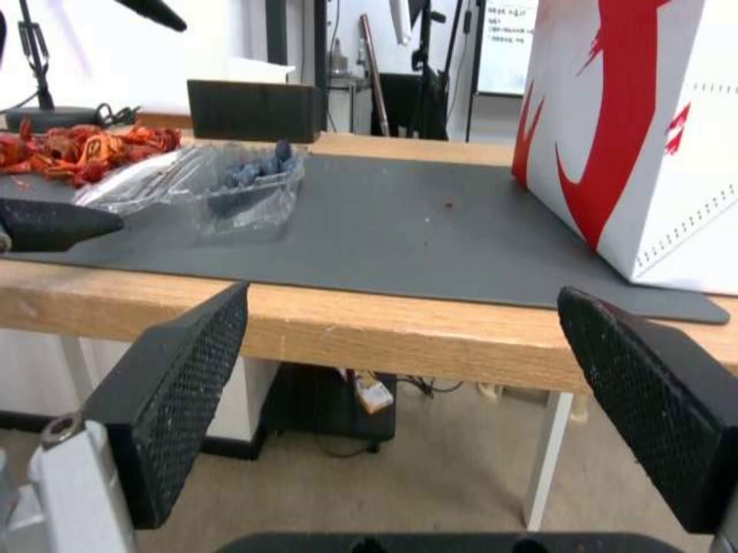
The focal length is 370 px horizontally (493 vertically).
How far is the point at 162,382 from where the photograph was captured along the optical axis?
0.244 feet

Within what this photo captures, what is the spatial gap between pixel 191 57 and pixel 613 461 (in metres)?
1.474

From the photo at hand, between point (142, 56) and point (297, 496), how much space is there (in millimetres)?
913

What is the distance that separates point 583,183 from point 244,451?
1.114 metres

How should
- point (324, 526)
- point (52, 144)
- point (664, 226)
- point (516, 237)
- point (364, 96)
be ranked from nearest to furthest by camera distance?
point (664, 226) → point (516, 237) → point (52, 144) → point (324, 526) → point (364, 96)

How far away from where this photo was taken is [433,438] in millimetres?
1262

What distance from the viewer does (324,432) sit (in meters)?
1.190

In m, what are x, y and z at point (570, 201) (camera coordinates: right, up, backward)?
(0.178, 0.054, -0.329)

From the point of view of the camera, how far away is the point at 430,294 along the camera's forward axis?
0.232 m

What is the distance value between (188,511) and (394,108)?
89.87 inches

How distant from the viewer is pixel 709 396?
0.071m

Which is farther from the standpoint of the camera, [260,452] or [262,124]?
[260,452]

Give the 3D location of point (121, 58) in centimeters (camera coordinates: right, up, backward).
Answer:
(-54.8, 37.1, -81.4)

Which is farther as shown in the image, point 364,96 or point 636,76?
point 364,96

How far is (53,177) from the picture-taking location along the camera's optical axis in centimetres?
39.8

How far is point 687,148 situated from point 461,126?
2.511 meters

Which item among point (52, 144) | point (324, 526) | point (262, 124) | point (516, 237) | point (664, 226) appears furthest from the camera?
point (324, 526)

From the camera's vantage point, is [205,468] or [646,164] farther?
[205,468]

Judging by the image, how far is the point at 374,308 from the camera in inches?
8.69

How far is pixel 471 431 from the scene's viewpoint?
129.0cm

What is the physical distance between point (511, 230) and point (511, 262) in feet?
0.225

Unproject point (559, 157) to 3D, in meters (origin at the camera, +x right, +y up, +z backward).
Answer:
(0.177, 0.088, -0.346)

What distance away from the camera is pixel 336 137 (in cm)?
77.4
